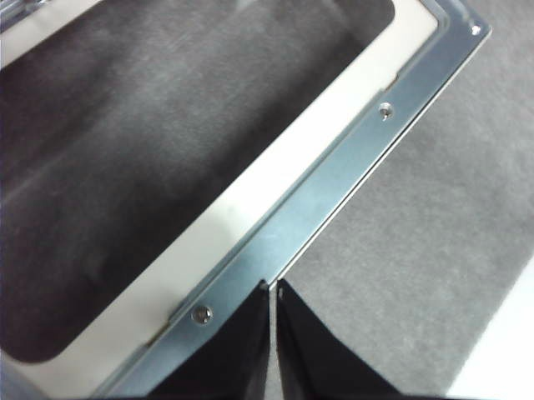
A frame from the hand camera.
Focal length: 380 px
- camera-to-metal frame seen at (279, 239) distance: 15.6 cm
